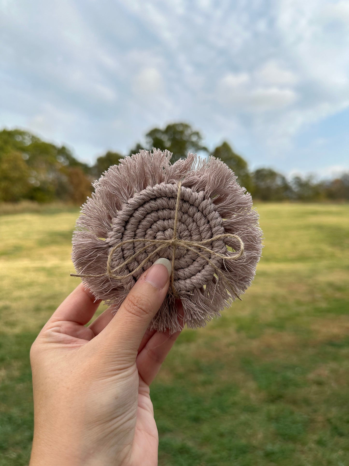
the mauve macrame coaster at [156, 234] ↔ the jute twine bow at [166, 244] distance - 1 cm
estimated depth of the mauve macrame coaster at [156, 234] - 21 cm
distance camera to the jute twine bow - 20 cm
viewer distance to the spot at [147, 201] - 21 cm
range the spot at [147, 201] to the spot at [122, 364] - 10 cm
depth at the spot at [192, 262] - 21 cm
the spot at [146, 216] depth value - 21 cm
the spot at [122, 364] camera depth - 21 cm
